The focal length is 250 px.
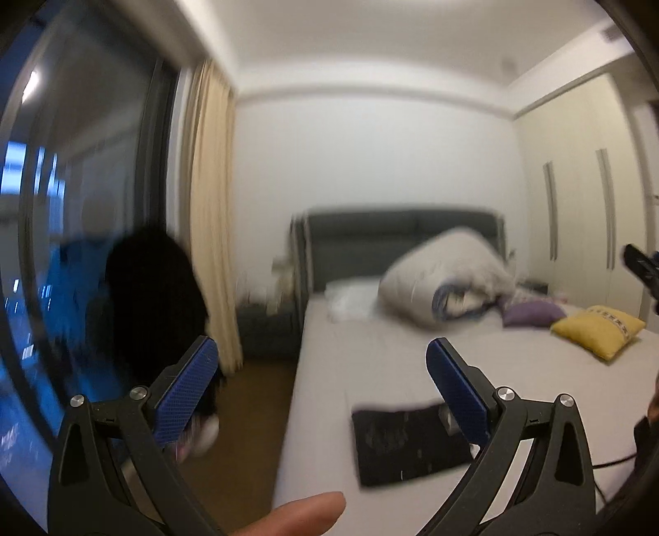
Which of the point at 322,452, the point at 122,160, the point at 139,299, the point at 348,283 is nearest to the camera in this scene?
the point at 322,452

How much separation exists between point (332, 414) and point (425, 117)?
8.621ft

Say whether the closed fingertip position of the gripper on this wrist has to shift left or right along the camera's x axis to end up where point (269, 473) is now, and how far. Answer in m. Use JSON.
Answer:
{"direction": "left", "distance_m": 0.235}

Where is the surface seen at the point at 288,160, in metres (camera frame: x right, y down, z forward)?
(-0.301, -0.956, 2.166)

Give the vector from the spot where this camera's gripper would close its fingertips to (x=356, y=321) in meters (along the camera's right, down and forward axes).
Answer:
(0.209, 0.300, 1.339)

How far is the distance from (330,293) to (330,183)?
0.98 m

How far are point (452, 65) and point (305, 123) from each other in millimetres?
1842

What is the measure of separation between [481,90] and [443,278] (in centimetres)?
256.5

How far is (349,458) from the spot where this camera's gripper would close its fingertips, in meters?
0.53

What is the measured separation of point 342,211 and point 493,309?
144.4 centimetres

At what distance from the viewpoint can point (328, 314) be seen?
1.63 m

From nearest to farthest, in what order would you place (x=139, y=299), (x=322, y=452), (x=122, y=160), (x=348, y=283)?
(x=322, y=452) < (x=139, y=299) < (x=122, y=160) < (x=348, y=283)

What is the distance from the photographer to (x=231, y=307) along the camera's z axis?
1.94 metres

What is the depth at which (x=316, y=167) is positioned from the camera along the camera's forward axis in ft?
7.14

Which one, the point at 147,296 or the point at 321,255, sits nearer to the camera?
the point at 147,296

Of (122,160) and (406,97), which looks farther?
(406,97)

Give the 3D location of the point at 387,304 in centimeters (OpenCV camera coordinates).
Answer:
(41.4, 25.1, 154.5)

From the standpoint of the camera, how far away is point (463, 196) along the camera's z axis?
2.17 metres

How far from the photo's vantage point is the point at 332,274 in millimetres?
2133

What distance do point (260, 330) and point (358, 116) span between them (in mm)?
2135

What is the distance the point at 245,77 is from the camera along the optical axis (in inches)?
77.74

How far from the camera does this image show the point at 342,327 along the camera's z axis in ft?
4.52

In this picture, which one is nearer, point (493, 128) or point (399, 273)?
point (399, 273)

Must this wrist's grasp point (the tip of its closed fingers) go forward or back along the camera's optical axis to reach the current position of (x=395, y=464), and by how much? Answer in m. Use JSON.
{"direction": "forward", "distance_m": 0.276}

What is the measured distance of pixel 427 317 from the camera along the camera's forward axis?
3.882 ft

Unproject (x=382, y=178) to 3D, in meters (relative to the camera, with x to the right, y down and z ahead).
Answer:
(0.552, -0.790, 2.177)

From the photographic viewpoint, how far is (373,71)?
1.99 m
